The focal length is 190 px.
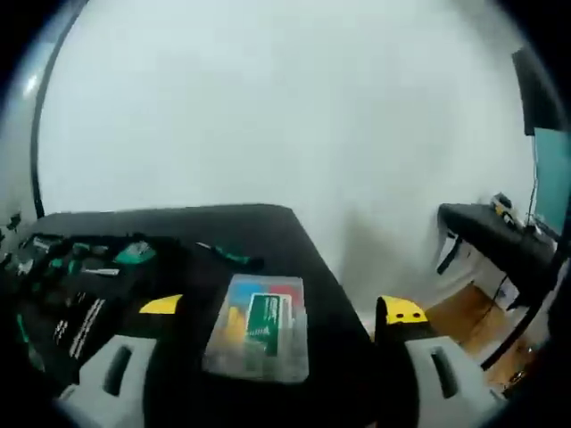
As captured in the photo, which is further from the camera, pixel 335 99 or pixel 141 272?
pixel 335 99

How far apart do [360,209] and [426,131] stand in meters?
0.399

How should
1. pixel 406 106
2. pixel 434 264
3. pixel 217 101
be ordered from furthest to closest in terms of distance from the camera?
1. pixel 434 264
2. pixel 406 106
3. pixel 217 101

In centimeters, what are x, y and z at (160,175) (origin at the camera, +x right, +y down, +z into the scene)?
(-33.4, -10.7, 42.7)

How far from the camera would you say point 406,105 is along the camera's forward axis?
44.4 cm

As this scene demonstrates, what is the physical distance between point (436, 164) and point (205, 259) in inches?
31.50

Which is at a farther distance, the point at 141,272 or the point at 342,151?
the point at 342,151

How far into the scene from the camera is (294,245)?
29.6 cm

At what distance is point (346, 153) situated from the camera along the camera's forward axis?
0.484 metres

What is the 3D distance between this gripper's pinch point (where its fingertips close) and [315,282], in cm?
8.9

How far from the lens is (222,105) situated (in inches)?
15.60

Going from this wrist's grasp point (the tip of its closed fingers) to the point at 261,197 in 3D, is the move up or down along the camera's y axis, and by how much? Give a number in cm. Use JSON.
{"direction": "up", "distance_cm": 10.0}

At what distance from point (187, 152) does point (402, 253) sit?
2.732 ft

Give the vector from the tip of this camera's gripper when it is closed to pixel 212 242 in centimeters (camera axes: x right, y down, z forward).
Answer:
(-12.6, -0.9, 16.4)

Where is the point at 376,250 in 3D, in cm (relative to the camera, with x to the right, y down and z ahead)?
(33.4, 12.8, 61.5)

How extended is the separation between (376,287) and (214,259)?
70.4 centimetres

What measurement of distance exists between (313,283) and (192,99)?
19.26 inches

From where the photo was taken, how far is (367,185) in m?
0.526

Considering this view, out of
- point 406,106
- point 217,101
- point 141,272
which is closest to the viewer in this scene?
point 141,272

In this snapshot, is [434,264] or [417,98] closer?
[417,98]

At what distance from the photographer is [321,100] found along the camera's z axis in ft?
1.389

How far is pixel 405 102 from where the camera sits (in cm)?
44.1

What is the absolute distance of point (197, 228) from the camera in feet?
1.118

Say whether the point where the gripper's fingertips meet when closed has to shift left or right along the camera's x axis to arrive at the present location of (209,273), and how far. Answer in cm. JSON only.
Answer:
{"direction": "left", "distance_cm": 10.3}

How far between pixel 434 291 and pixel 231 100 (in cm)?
139.6

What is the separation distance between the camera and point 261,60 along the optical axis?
364mm

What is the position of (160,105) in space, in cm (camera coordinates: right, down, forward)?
(-32.8, -29.0, 36.2)
